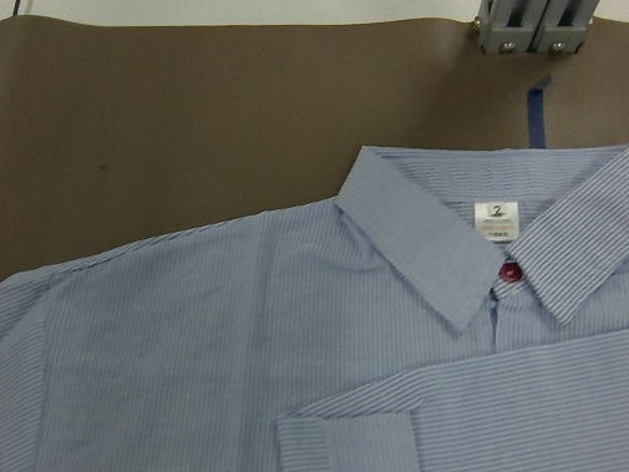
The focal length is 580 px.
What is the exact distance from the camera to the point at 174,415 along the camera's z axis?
1.012 ft

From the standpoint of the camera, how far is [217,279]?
339mm

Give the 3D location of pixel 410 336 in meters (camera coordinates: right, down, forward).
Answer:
(0.053, 0.056, 0.318)

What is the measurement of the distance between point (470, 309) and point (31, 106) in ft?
1.041

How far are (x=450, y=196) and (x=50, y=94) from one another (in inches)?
10.94

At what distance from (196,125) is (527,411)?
26.6 centimetres

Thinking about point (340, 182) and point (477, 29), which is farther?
point (477, 29)

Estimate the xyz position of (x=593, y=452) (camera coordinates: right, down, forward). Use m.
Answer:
(0.142, 0.110, 0.285)

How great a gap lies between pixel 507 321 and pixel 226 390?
0.524 feet

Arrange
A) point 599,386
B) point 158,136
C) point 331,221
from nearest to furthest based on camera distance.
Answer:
point 599,386
point 331,221
point 158,136

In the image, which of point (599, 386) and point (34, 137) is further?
point (34, 137)

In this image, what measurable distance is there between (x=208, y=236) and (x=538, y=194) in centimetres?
20.2

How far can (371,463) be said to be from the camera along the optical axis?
291 millimetres

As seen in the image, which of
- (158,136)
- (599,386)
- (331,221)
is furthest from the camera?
(158,136)

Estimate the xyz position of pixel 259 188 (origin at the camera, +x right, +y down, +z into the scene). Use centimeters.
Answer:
(-3.4, -3.0, 36.2)

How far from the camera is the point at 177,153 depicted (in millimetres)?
376

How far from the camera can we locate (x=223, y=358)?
31.9 centimetres

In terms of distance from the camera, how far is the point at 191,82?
1.309 ft

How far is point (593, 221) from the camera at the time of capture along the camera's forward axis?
0.337 metres

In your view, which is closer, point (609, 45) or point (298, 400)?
point (298, 400)

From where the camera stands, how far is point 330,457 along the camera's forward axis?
0.294 metres

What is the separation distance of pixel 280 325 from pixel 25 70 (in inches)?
10.27

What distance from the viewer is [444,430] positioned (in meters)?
0.295
